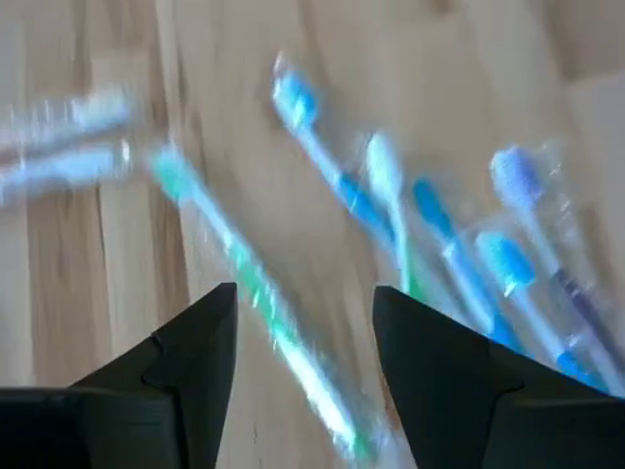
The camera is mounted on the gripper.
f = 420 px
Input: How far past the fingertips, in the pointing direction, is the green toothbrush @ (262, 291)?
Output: approx. 3.9 in
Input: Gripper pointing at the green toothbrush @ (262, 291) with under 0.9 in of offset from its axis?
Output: no
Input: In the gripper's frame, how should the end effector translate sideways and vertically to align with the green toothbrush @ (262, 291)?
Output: 0.5 in left, 1.7 in down
